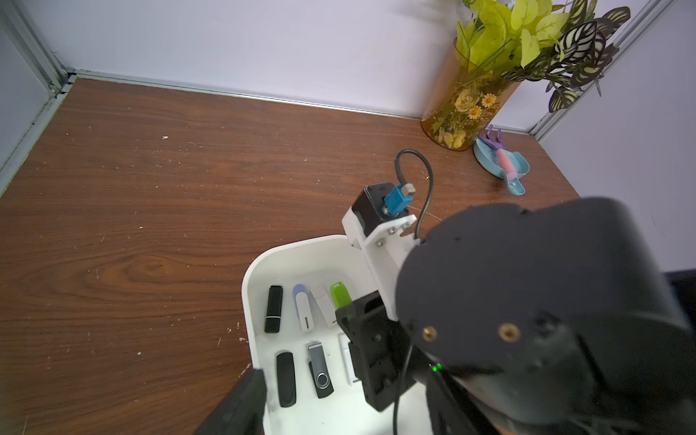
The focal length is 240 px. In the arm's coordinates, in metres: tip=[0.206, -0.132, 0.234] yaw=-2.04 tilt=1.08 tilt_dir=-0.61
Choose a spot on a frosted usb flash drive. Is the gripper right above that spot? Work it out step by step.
Frosted usb flash drive: pixel (301, 296)
Where the gripper would land: (297, 393)
Offset right in the image ≈ -0.008 m
Offset up in the image ≈ 0.101 m
Image right, in the arm's axes = (cos(yaw), sin(yaw)) = (cos(-2.04), sin(-2.04)) = (-0.452, -0.892)
Image up, in the arm's axes = (-sin(yaw), cos(yaw)) = (0.892, -0.452)
Move = offset right * image right + offset up * image up = -0.008 * (-0.452, -0.892) + 0.101 * (0.892, -0.452) = (0.094, -0.039) m
Target = tip + move = (0.206, -0.132) + (0.094, -0.039) = (0.300, -0.171) m
Distance to move = sqrt(0.094^2 + (-0.039)^2) = 0.102 m
Lined up (within 0.02 m)? 0.102 >= 0.02, so no
